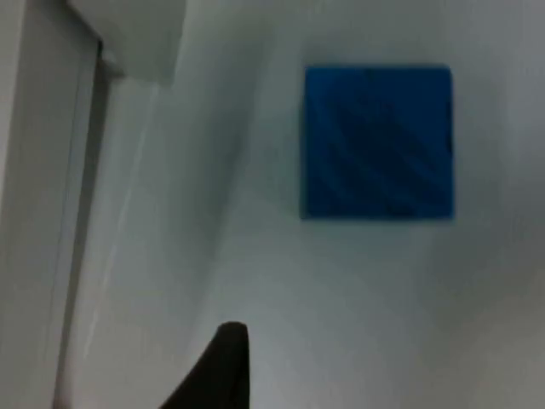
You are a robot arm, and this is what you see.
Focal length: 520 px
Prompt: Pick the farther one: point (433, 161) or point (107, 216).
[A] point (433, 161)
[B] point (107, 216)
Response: [B]

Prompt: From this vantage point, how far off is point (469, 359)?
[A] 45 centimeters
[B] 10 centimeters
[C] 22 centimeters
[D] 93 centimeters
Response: [C]

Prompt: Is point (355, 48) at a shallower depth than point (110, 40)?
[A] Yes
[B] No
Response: [B]

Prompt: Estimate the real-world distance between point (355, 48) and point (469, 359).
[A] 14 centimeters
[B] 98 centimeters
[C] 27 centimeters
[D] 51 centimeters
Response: [A]

